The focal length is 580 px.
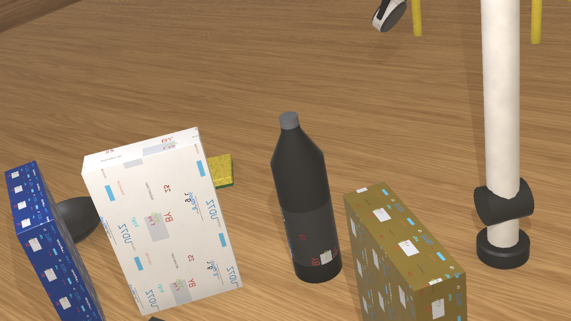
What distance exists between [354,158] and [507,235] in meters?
0.470

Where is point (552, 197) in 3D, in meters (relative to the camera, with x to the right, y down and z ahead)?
(0.508, 0.071, 1.107)

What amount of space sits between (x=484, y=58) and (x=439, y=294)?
1.265ft

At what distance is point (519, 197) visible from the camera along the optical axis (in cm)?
91.6

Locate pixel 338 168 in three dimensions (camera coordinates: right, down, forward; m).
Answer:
(0.122, 0.018, 1.333)

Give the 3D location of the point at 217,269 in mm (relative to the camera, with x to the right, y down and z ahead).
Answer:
(-119, 192, 1021)

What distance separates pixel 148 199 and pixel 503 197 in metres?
0.561

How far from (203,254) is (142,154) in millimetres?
214

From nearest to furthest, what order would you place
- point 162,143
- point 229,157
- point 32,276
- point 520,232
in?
point 162,143, point 520,232, point 32,276, point 229,157

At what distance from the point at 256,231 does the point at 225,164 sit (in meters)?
0.261

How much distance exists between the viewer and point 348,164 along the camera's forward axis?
1.342m

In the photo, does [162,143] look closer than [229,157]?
Yes

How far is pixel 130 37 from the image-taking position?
254.9cm

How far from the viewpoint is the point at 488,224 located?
938 mm

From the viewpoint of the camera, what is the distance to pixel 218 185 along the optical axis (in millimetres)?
1347

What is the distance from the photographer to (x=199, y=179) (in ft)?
3.046

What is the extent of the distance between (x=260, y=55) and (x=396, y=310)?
1.507 meters

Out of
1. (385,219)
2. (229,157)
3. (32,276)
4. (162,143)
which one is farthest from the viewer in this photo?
(229,157)

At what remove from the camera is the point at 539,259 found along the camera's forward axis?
0.977m

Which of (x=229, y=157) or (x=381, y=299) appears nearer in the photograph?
(x=381, y=299)

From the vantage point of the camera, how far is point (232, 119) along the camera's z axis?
165.7 centimetres

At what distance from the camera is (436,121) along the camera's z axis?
143.6 centimetres
